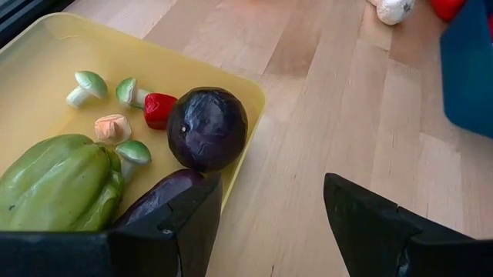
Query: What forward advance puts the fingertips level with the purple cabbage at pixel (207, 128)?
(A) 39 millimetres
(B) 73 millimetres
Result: B
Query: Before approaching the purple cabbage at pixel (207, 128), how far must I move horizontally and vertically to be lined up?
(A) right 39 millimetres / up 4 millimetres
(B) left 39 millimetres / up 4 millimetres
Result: B
